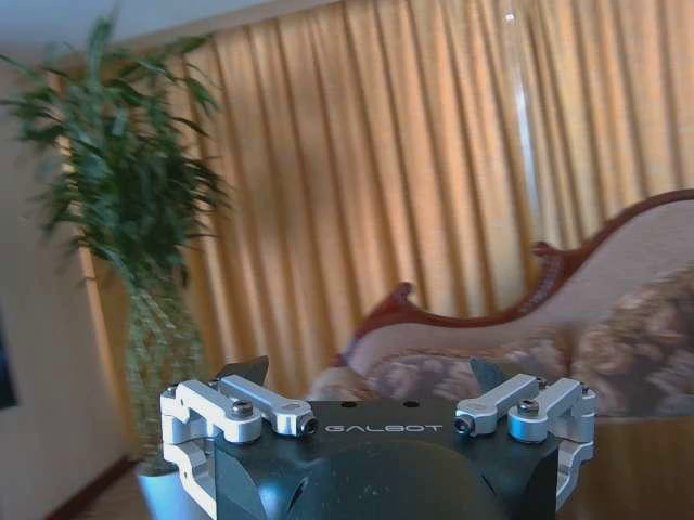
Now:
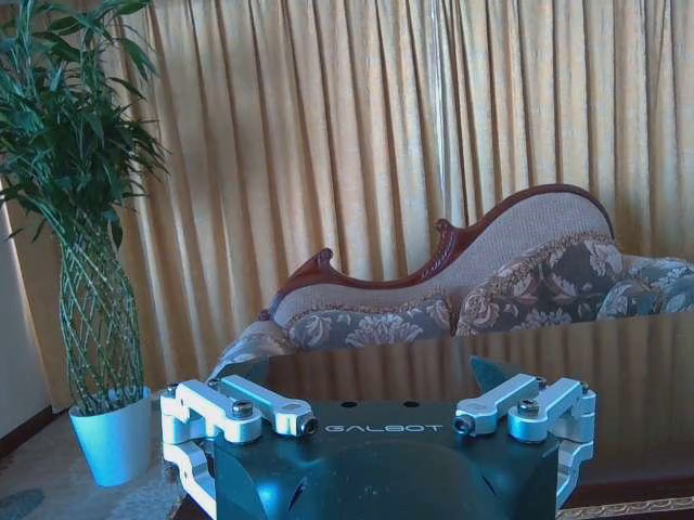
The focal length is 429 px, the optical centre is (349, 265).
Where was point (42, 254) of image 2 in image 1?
[118, 299]
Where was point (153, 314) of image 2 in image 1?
[224, 358]
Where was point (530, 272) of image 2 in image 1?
[671, 302]
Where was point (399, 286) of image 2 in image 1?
[493, 323]
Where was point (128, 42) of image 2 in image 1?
[191, 81]
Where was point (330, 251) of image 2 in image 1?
[408, 285]
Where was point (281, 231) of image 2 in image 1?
[353, 264]
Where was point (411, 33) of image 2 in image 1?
[486, 37]
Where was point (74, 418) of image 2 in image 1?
[142, 478]
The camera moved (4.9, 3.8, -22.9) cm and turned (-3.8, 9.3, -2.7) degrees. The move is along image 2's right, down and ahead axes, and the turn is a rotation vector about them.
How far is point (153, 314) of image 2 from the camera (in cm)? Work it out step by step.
In image 1: (224, 358)
Lens distortion: small
With the camera's turn undone = (224, 358) rotated by (3.8, -9.3, 2.7) degrees = (142, 326)
Disparity in y = 326 - 314 = 12 px
Pixels from centre = 326 - 265 = 61 px
Depth = (focal length × move down - pixels from centre × move ahead) / disparity = (429 × 3.8 - 61 × (-22.9)) / 12 = (1630.2 - (-1396.9)) / 12 = 3027.1 / 12 = 252.3 cm
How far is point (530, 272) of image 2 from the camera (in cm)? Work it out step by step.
In image 1: (671, 302)
Lens distortion: small
With the camera's turn undone = (671, 302) rotated by (3.8, -9.3, 2.7) degrees = (571, 283)
Disparity in x = 571 - 530 = 41 px
Pixels from centre = 571 - 349 = 222 px
Depth = (focal length × move right - pixels from centre × move ahead) / disparity = (429 × 4.9 - 222 × (-22.9)) / 41 = (2102.1 - (-5083.8)) / 41 = 7185.9 / 41 = 175.3 cm
